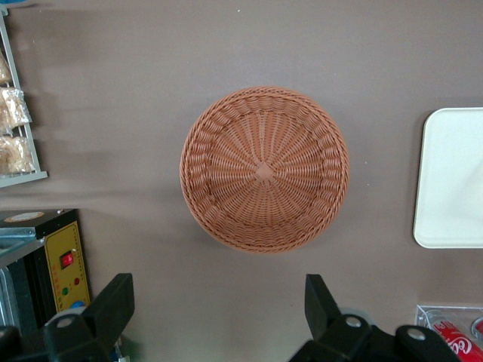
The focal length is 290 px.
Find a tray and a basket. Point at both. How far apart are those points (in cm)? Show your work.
Tray: at (448, 220), depth ≈ 56.1 cm
Basket: at (264, 167), depth ≈ 55.0 cm
Gap across the image ≈ 37.0 cm
Depth gap = 56.1 − 55.0 = 1.1 cm
Straight-line distance = √(gap across the image² + depth gap²) = √(37.0² + 1.1²) = 37.0 cm
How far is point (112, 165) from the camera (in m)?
0.576
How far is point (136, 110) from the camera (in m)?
0.554
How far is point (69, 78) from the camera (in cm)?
54.8
